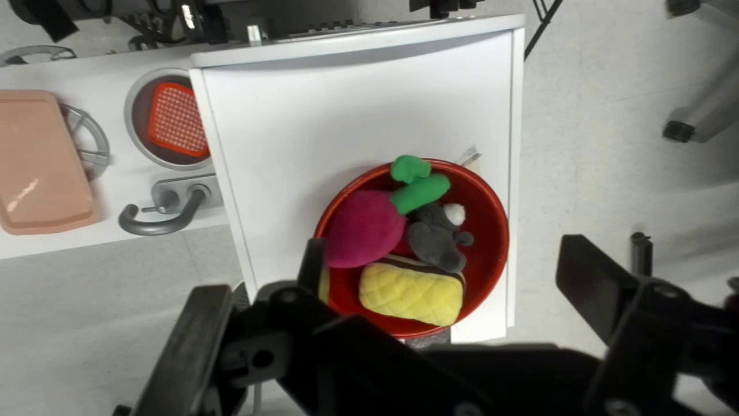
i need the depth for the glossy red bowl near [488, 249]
35.2 centimeters, roughly.
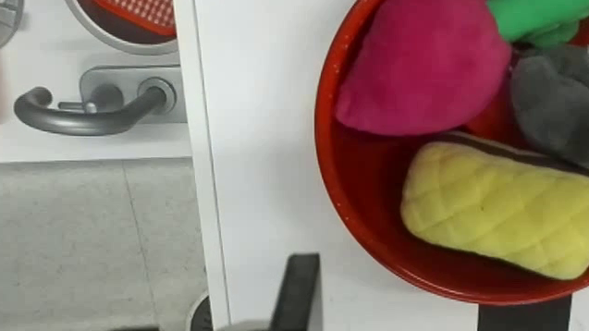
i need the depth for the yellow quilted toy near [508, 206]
25.9 centimeters, roughly.
